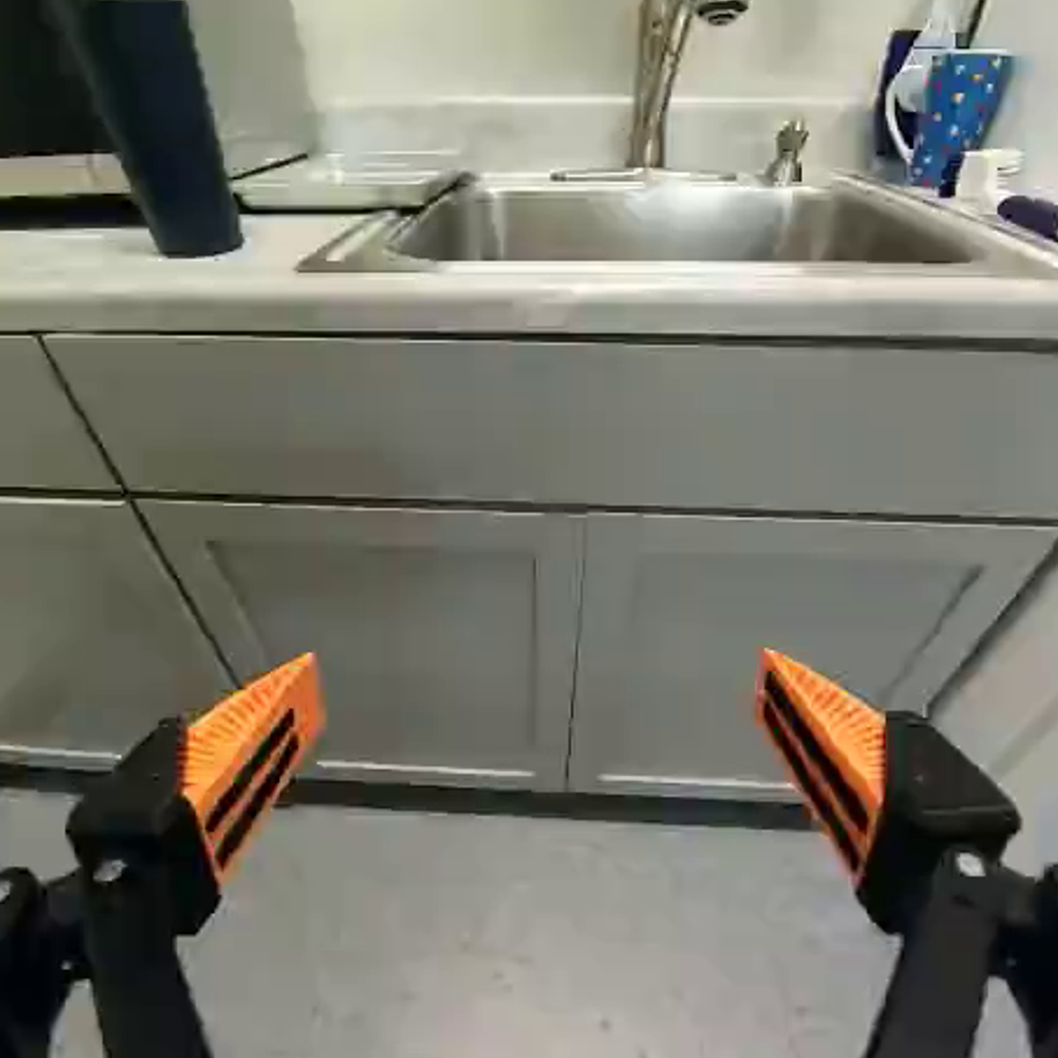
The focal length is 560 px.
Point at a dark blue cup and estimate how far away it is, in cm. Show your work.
Location: (168, 136)
Edge pixels: (113, 139), (212, 113)
Span in pixels = sqrt((212 - 113)**2 + (139 - 113)**2) = 102 px
Actual span ~ 7.7 cm
Distance = focal length * actual span / span in pixels = 560 * 7.7 / 102 = 42.3 cm
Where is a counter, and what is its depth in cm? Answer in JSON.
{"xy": [537, 308], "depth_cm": 42.7}
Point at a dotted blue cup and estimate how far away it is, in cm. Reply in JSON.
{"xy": [961, 122], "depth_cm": 66.9}
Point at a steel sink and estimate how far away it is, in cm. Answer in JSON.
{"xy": [688, 231], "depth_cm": 79.1}
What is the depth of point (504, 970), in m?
0.793
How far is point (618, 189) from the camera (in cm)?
77.2
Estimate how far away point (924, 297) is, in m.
0.410
